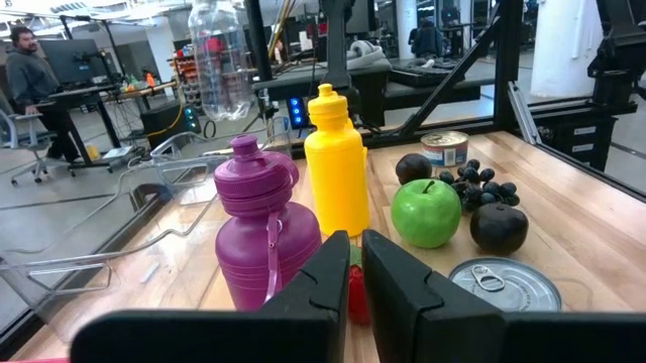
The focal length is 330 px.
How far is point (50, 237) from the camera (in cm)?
266.1
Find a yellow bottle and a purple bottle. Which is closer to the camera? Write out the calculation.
Yellow bottle: pixel (336, 160), depth ≈ 38.9 cm
Purple bottle: pixel (264, 227), depth ≈ 20.0 cm
Depths: 20.0 < 38.9
Answer: purple bottle
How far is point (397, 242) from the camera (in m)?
0.414
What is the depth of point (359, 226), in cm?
43.9
